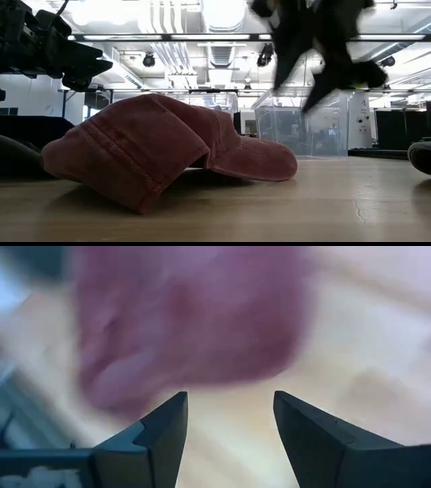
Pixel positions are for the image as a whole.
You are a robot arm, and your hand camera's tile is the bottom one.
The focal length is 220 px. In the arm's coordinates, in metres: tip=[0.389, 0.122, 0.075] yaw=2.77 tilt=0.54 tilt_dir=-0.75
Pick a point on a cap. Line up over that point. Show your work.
Cap: at (189, 320)
Spot straight below the gripper: (274, 375)
Error right in the image: about -0.082 m
Error up in the image: about 0.046 m
Image right, in the arm's axes = (cos(yaw), sin(yaw)) = (cos(2.77), sin(2.77)) = (-0.932, 0.363)
Image up, in the arm's axes = (-sin(yaw), cos(yaw)) = (-0.363, -0.932)
Move = error right * image right + error up * image up = -0.082 * (-0.932, 0.363) + 0.046 * (-0.363, -0.932) = (0.060, -0.073) m
Goal = tip + move = (0.389, 0.122) + (0.060, -0.073) = (0.449, 0.049) m
Length of the move = sqrt(0.060^2 + (-0.073)^2) = 0.094 m
Lined up already (within 0.02 m)? 0.094 >= 0.02, so no
